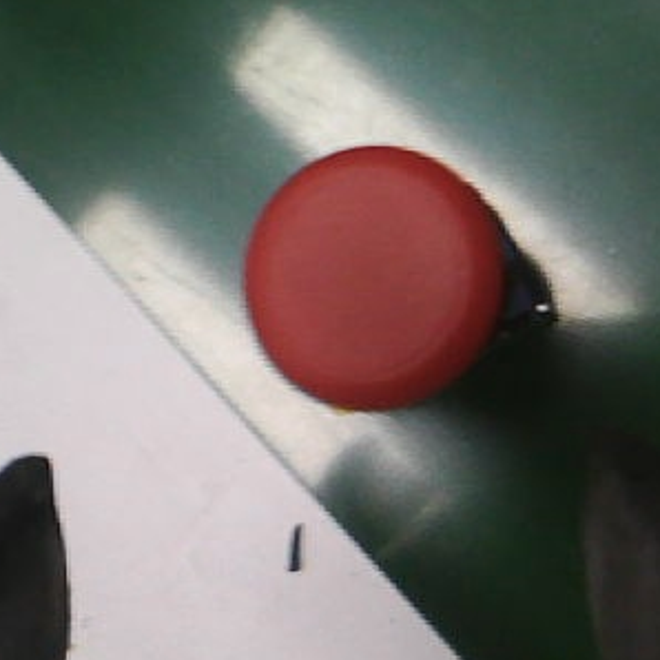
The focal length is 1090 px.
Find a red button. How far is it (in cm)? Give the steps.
Pixel: (375, 269)
Endpoints: (375, 147), (375, 408)
Apparent span = 408 − 147 = 261 px
Physical span ≈ 3.1 cm
Depth = focal length × physical span ÷ apparent span = 1090 × 3.1 ÷ 261 = 12.9 cm
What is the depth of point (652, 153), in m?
0.22
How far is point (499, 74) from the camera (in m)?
0.23
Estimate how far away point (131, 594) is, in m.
0.31
